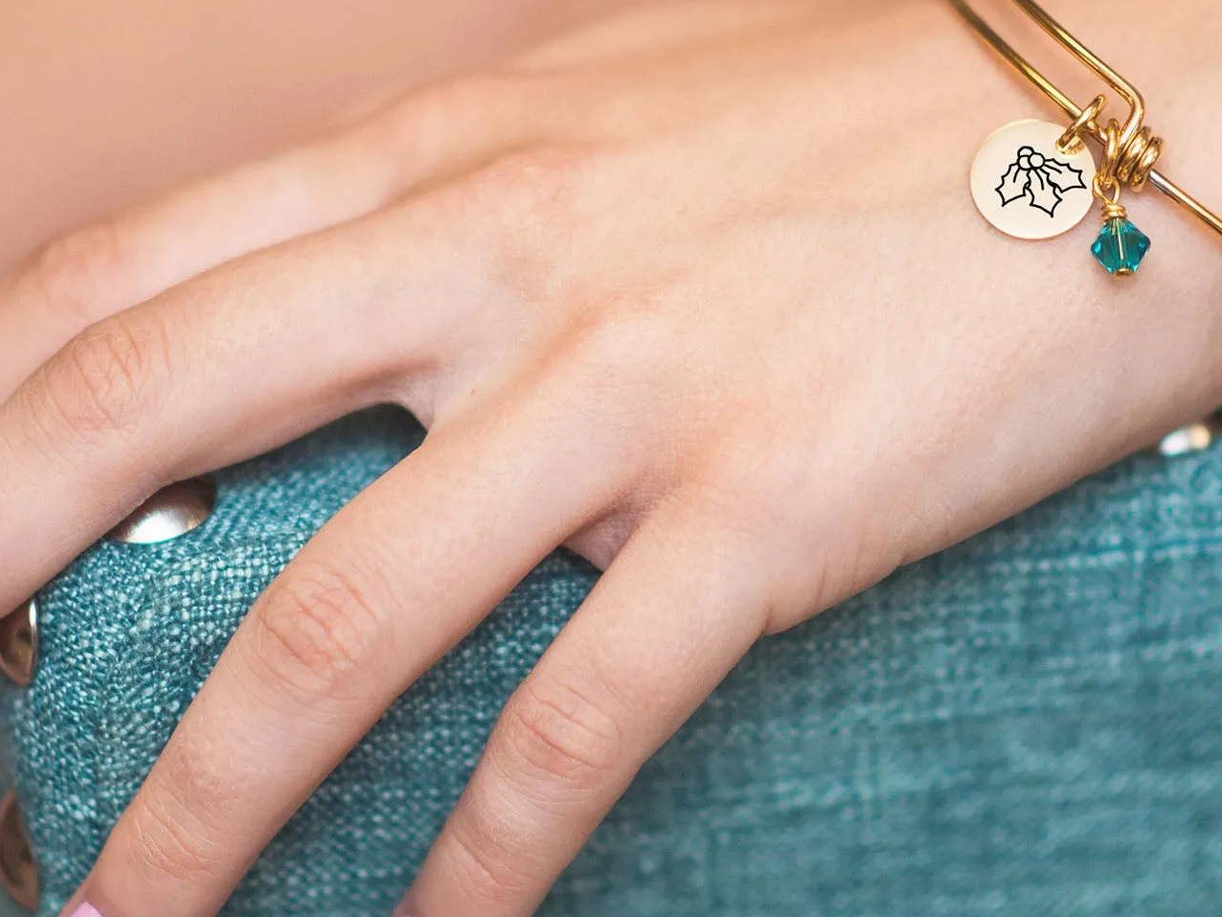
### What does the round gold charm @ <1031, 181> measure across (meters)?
0.013 m

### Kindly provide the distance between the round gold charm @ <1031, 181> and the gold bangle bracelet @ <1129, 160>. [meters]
0.010 m

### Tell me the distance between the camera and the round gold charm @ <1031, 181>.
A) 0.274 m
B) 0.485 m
A

